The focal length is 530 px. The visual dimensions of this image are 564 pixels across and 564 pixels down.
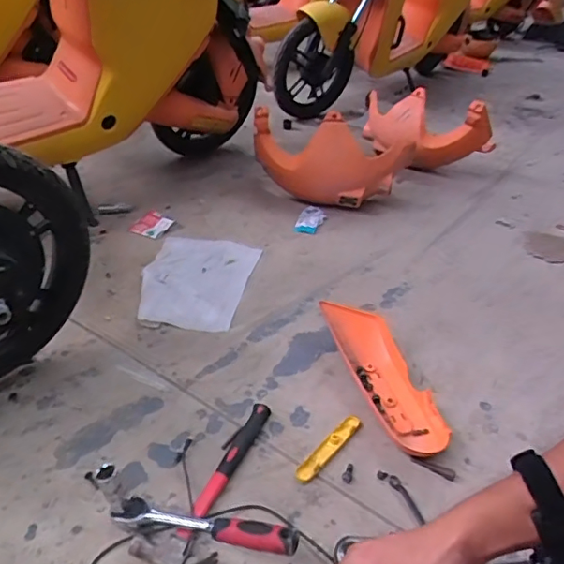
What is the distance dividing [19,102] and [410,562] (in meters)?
1.328

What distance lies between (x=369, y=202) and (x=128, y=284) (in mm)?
731

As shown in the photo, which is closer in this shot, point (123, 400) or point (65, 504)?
point (65, 504)

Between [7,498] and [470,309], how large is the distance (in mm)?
885

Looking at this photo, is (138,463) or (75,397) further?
(75,397)

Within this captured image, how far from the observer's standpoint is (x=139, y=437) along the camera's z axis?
0.798 meters

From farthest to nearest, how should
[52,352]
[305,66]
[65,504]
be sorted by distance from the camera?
[305,66], [52,352], [65,504]

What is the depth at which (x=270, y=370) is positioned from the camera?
3.054 ft

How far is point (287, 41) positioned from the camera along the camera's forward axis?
6.887ft

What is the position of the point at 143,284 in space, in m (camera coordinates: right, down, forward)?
(-0.288, 0.005, 1.112)

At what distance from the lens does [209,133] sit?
1.690 m

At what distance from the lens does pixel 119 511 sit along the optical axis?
0.666 meters

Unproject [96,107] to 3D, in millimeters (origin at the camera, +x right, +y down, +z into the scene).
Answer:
(-439, -415, 1265)

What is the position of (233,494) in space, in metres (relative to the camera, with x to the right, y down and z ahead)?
(-0.065, 0.286, 0.719)

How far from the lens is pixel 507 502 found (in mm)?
396

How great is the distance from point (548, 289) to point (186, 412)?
0.846m

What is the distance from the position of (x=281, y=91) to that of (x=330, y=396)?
1.614m

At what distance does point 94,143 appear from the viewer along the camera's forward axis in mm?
1329

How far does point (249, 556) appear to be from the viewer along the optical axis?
0.647 meters

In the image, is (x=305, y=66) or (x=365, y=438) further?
(x=305, y=66)

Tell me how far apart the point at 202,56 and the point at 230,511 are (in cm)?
115.4

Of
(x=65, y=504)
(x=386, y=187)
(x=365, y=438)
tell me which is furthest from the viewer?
(x=386, y=187)

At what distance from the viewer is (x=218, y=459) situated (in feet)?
2.529
